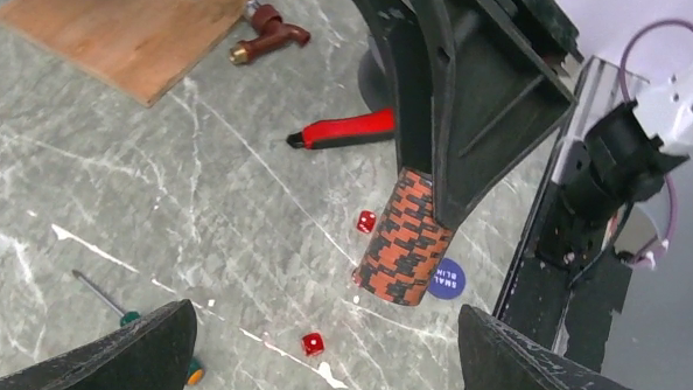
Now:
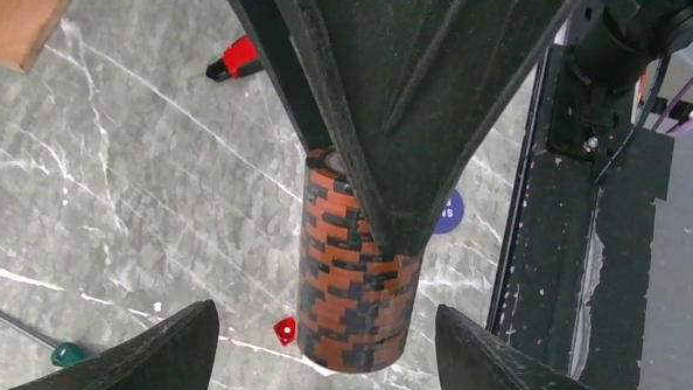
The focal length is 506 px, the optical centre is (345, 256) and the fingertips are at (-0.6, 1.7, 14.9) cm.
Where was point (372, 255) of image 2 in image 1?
[428, 224]
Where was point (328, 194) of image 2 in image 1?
[414, 184]
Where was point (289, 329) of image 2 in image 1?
[315, 341]
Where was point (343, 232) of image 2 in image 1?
[416, 207]
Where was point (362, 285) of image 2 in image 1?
[415, 242]
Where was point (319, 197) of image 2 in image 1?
[408, 186]
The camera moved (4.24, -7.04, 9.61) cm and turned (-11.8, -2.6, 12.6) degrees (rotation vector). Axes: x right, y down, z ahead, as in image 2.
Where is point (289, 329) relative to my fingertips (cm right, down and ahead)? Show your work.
In image 1: (315, 341)
Lens distortion: small
Without the rotation = (315, 341) rotated by (11.8, 2.6, -12.6) degrees = (346, 239)
Shift in y = 239 − 329 = -90 px
Pixels from centre = 239 − 256 = -17 px
Depth = (focal length × move down − pixels from centre × move ahead) / shift = (506 × (-7.04) − (-17) × 9.61) / (-90) = (-3562.24 − (-163.37)) / (-90) = -3398.87 / (-90) = 37.8 cm
Right of the camera = (x − centre x) × depth / focal length = (289 − 345) × 37.8 / 506 = -4.2 cm
Down from the camera = (y − centre y) × depth / focal length = (329 − 256) × 37.8 / 506 = 5.5 cm
From the fingertips = (right, down, depth) − fingertips = (-4.2, 5.5, 37.8) − (-0.6, 1.7, 14.9) = (-3.6, 3.8, 22.9) cm
Between the fingers? no
